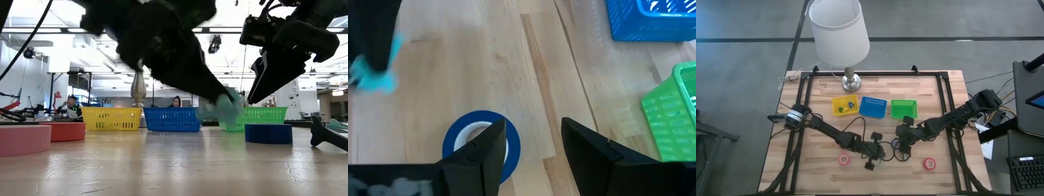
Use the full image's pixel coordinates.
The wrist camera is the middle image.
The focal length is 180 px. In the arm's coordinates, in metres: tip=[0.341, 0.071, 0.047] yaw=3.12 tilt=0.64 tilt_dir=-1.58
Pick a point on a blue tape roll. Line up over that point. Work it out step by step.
Blue tape roll: pixel (513, 143)
Spot straight below the gripper: (533, 134)
Gap right in the picture: about -0.017 m
Gap up in the picture: about -0.009 m
Picture right, in the arm's axes = (cos(yaw), sin(yaw)) = (cos(3.12), sin(3.12)) = (-1.000, 0.022)
Picture up, in the arm's axes = (-sin(yaw), cos(yaw)) = (-0.022, -1.000)
Move = gap right * picture right + gap up * picture up = -0.017 * (-1.000, 0.022) + (-0.009) * (-0.022, -1.000) = (0.017, 0.009) m
New position = tip + move = (0.341, 0.071) + (0.017, 0.009) = (0.358, 0.080) m
Length of the move = sqrt(0.017^2 + 0.009^2) = 0.019 m
Lined up before the move (within 0.02 m)? 0.019 < 0.02, so yes
